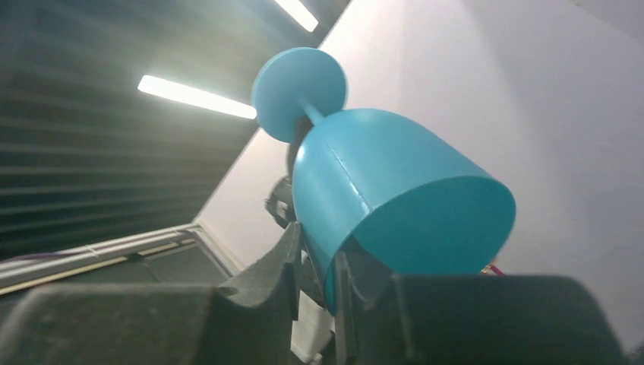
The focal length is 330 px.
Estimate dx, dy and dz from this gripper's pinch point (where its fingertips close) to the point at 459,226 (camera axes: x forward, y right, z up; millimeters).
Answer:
(5, 72, -2)

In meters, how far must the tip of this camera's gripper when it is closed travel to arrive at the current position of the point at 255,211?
0.860

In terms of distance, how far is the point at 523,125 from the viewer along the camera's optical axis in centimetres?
71.3

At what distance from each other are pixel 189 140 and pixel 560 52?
248.8cm

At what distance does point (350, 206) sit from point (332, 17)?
8.487 feet

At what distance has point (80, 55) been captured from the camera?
160.0 cm

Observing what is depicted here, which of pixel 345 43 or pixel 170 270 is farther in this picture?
pixel 170 270

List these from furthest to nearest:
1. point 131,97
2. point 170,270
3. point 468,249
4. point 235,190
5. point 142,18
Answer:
point 170,270 > point 131,97 > point 142,18 > point 235,190 > point 468,249

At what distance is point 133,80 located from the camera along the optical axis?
190.0 cm

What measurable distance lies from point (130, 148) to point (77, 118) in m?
0.434

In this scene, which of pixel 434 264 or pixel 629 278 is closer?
pixel 434 264

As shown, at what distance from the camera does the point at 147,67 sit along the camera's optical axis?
1.918m

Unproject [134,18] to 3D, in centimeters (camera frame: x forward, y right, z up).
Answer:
(167.3, -96.9, 85.8)

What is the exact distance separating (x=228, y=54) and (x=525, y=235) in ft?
7.266

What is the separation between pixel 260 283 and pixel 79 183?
8.256 ft

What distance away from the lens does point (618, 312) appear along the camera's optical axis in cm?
66.9

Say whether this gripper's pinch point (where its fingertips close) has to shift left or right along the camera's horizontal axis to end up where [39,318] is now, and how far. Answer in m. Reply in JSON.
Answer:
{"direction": "left", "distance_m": 0.019}

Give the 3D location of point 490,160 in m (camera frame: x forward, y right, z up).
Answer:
(0.743, 0.380, 0.058)

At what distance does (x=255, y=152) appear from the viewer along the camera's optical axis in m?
0.978

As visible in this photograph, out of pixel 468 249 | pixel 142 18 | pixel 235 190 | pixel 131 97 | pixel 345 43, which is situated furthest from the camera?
pixel 131 97

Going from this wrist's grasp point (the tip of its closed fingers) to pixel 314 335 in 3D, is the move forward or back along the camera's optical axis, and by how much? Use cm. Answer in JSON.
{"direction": "forward", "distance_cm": 35.5}

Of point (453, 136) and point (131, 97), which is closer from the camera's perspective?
point (453, 136)

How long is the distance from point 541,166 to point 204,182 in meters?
2.940

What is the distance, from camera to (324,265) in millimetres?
122

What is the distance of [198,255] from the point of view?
356.6 centimetres

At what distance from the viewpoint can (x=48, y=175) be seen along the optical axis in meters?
1.876

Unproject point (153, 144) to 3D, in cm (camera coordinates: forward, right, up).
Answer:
(234.4, -121.4, 29.3)
